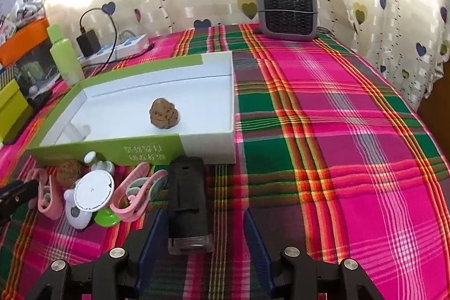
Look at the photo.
**Question:** Which direction, right or left from the camera's perspective, does the rough brown ball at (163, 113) travel if someone pushes it directly toward the lid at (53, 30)?
**Answer:** left

**Question:** To make 'the rough brown ball is ___ the camera than the lid' false, which would you put in the blank, farther from or closer to?
**Answer:** farther from

**Question:** If x increases rightward in the image, is the image x of the lid minus the image x of the rough brown ball positive or negative?
**Answer:** negative

**Question:** Pulled directly away from the camera, would the lid lead the way ahead of the rough brown ball?
**Answer:** yes

